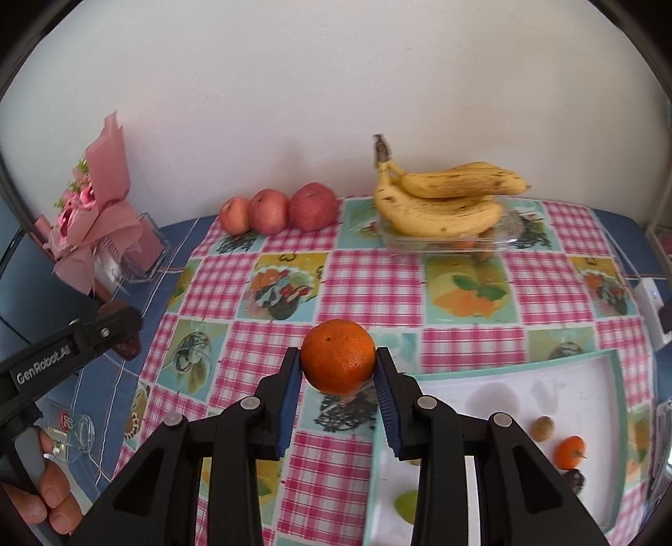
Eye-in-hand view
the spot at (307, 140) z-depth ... 37 centimetres
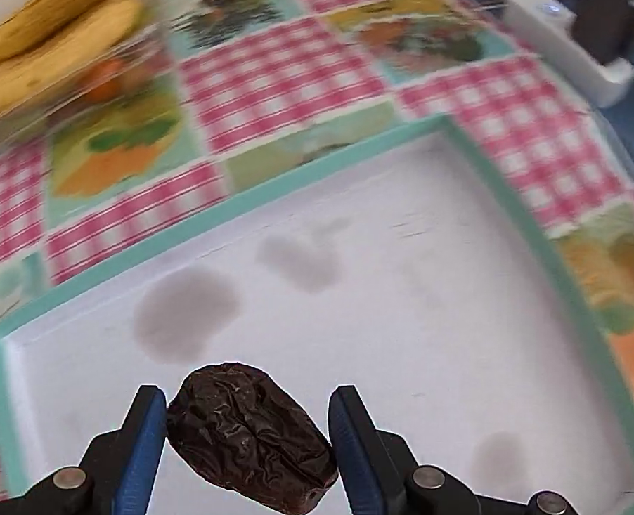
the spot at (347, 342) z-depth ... 21 centimetres
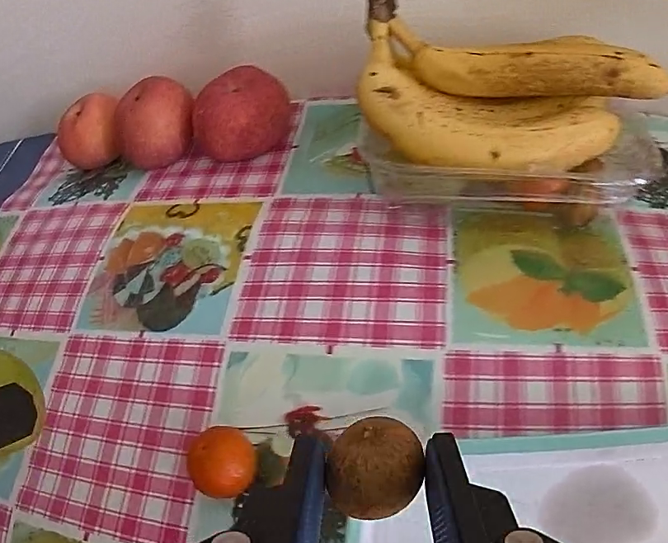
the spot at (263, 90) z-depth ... 37 centimetres
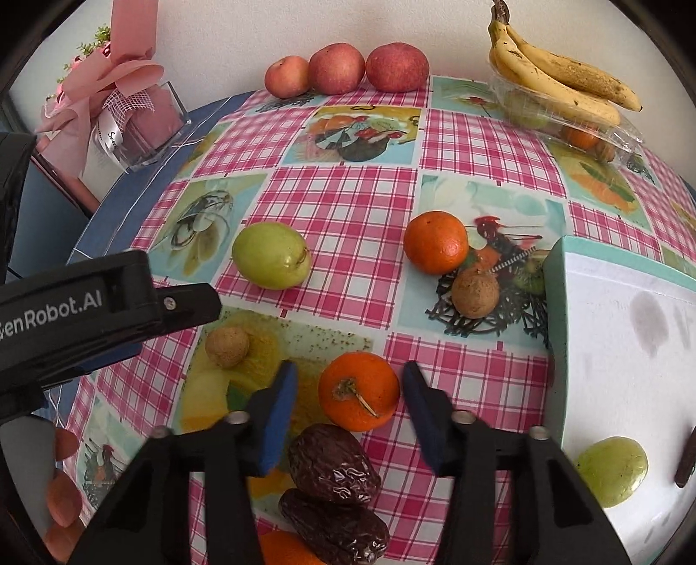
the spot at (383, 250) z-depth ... 16 centimetres
